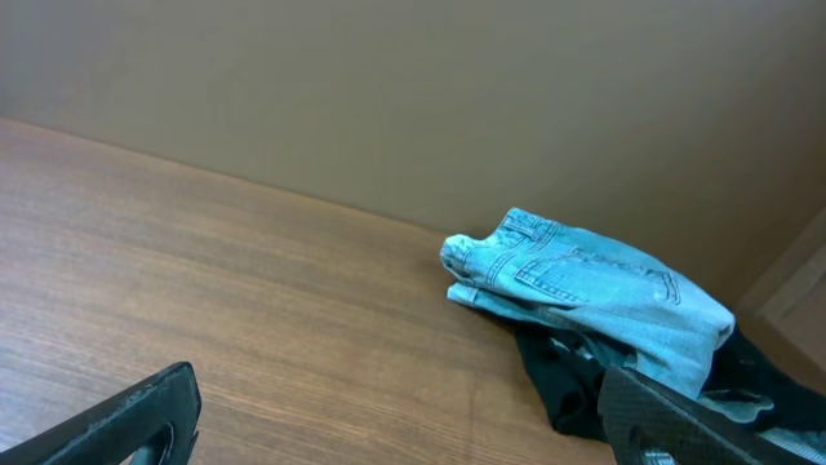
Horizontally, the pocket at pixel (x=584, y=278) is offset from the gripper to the right.
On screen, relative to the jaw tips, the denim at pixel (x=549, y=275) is higher.
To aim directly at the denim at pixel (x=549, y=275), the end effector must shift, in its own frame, down.
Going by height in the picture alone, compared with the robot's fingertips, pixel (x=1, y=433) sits lower.
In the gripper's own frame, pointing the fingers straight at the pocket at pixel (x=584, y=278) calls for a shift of 16.6 cm to the right and 13.6 cm down.
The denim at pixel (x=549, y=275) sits 34.1 cm from the gripper's fingertips.
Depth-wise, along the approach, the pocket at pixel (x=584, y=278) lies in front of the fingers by 27.5 cm.
